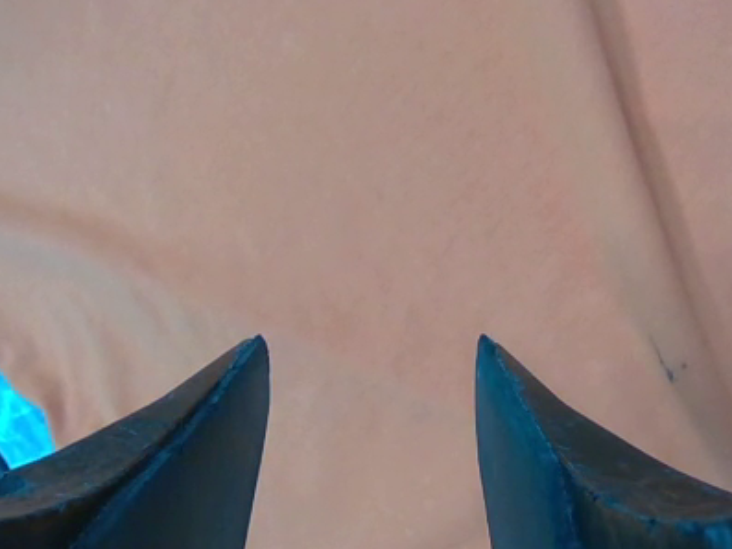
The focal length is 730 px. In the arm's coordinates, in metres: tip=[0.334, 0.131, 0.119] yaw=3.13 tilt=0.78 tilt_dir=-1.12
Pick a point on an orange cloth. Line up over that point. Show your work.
Orange cloth: pixel (611, 102)
Where the gripper would land: (508, 266)
Gap right in the image ≈ 0.030 m
Gap up in the image ≈ 0.053 m
Image right, in the arm's axes = (cos(yaw), sin(yaw)) = (cos(3.13), sin(3.13)) = (-1.000, 0.012)
Image up, in the arm's axes = (-sin(yaw), cos(yaw)) = (-0.012, -1.000)
Move = gap right × image right + gap up × image up = 0.030 × (-1.000, 0.012) + 0.053 × (-0.012, -1.000) = (-0.031, -0.053) m
New position = tip + move = (0.334, 0.131) + (-0.031, -0.053) = (0.303, 0.078) m
Length of the move = √((-0.031)² + (-0.053)²) = 0.061 m
Already lined up (within 0.02 m)? 0.061 ≥ 0.02, so no
